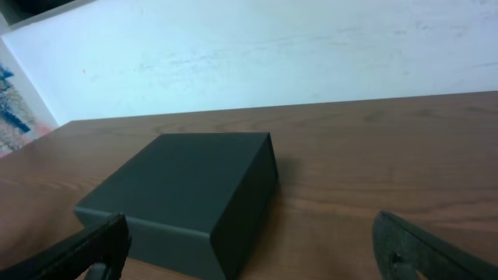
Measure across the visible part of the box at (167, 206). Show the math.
Actual size: about 23.7 cm
Edge pixels: (76, 206), (267, 206)
Apparent size = 267 - 76 = 191 px
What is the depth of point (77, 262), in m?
0.068
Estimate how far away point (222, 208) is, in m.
0.248
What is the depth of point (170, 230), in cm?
24.0
